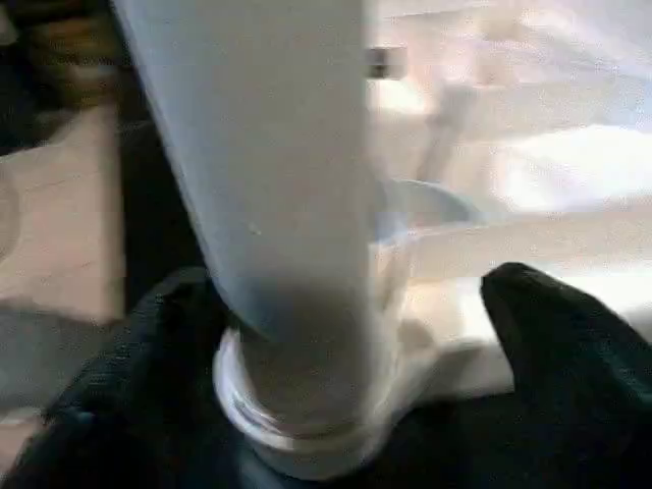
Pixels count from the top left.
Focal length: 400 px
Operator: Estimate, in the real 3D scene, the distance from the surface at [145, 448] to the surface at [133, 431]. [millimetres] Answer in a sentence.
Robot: The surface at [145, 448] and the surface at [133, 431] sit about 4 millimetres from each other.
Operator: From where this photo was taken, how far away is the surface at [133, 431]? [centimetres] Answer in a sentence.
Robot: The range from the camera to the surface at [133, 431] is 6.2 centimetres.
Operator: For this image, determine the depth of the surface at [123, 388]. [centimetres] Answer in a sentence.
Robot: The surface at [123, 388] lies at roughly 6.1 centimetres from the camera.
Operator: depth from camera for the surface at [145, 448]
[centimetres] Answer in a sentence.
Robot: Relative to the camera, the surface at [145, 448] sits at a depth of 6.4 centimetres.
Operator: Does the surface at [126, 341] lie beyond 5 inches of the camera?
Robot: no
